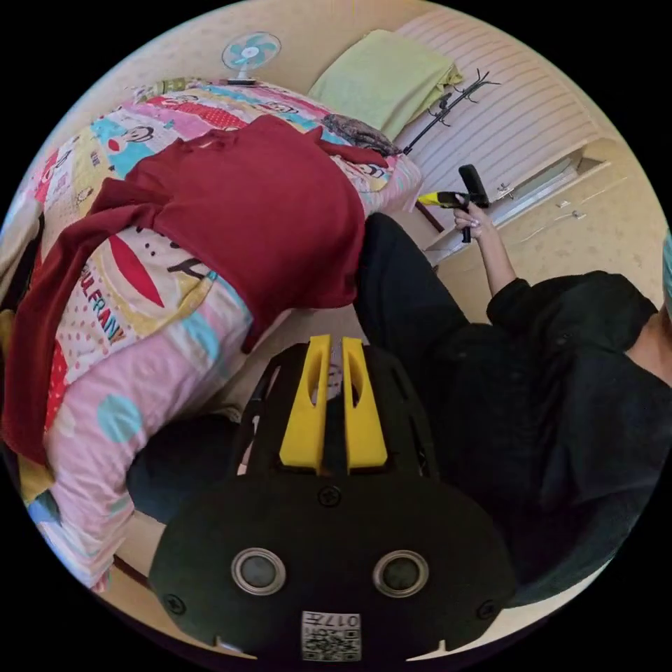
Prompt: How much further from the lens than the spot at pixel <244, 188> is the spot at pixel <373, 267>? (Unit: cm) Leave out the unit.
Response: 25.1

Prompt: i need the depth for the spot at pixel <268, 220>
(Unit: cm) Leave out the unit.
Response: 31.0

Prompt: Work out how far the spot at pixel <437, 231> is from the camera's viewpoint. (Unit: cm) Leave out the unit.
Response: 278.4

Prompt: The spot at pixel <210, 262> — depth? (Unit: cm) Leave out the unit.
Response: 25.0

